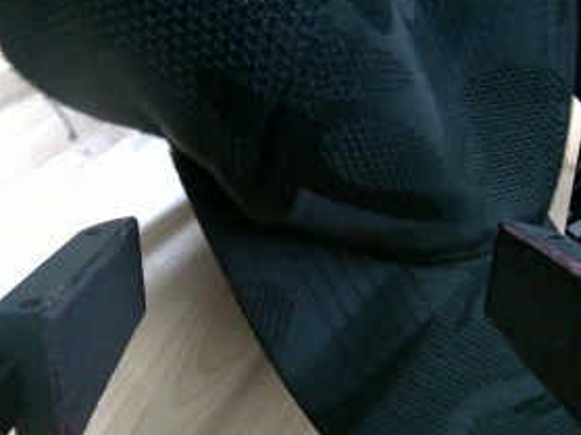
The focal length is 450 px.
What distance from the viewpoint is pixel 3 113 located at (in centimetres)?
19.8

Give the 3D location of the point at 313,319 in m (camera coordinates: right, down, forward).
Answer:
(0.007, 0.029, 0.130)

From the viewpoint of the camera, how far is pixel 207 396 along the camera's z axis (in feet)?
0.556

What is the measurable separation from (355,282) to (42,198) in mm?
137

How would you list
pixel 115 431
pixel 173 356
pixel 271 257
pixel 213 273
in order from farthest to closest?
1. pixel 213 273
2. pixel 173 356
3. pixel 115 431
4. pixel 271 257

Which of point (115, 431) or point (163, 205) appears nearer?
point (115, 431)

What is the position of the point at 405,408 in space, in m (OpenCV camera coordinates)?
(0.034, 0.058, 0.136)

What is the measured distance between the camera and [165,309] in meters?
0.181

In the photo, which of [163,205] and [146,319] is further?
[163,205]

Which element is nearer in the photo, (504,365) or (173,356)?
(504,365)

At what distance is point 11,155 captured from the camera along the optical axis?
189 millimetres

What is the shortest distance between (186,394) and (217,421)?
15mm

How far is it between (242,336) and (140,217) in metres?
0.069

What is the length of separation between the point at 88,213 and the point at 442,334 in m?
0.147

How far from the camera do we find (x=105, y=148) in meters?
0.210

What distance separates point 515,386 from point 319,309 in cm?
6.5

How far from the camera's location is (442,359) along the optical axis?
5.32 inches

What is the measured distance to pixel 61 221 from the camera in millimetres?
183

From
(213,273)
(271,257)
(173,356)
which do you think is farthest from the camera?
(213,273)

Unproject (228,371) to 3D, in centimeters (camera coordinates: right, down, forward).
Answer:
(-2.5, 6.1, 17.8)

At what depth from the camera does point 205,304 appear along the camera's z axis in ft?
0.618

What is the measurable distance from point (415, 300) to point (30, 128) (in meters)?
0.182

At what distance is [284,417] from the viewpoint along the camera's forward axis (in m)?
0.177
